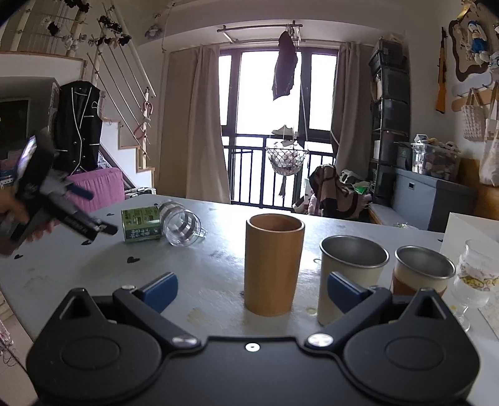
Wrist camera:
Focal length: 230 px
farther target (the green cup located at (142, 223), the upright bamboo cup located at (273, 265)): green cup
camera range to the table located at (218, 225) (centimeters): 58.3
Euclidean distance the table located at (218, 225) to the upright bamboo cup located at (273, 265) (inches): 13.7
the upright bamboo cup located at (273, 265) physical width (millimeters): 65
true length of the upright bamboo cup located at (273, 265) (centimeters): 13.2
